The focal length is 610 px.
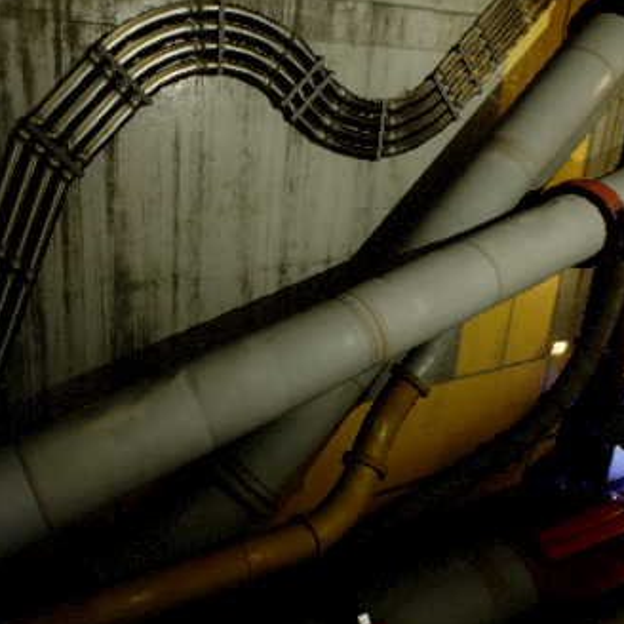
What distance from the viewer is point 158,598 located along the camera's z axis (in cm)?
349

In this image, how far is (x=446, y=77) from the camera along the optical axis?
4895mm

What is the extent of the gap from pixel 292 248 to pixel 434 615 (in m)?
3.08

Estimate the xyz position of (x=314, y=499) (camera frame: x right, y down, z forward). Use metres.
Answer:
(-0.02, 1.67, 5.64)

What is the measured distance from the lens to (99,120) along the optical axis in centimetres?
337

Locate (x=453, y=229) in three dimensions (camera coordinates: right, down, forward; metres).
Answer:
(0.96, -0.60, 4.55)

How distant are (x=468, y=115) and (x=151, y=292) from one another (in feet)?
9.97

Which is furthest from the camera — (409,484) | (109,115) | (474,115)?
(409,484)

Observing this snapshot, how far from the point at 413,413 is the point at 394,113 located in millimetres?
2811

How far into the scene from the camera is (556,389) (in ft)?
23.1

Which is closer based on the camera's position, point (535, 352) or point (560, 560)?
point (560, 560)

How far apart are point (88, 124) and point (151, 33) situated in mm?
661

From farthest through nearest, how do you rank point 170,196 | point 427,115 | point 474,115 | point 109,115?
point 474,115, point 427,115, point 170,196, point 109,115

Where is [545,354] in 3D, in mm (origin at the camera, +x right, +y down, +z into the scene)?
(2382, 432, 7022)

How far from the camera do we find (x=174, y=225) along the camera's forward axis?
3.96m

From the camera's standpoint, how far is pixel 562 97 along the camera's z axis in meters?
4.77

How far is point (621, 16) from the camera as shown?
4925 mm

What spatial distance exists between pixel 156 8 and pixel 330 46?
1318 millimetres

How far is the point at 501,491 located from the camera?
7.38 metres

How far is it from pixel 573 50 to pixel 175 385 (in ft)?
13.0

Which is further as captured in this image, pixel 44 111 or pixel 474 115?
pixel 474 115

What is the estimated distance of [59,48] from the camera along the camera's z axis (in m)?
3.18

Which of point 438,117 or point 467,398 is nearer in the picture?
point 438,117
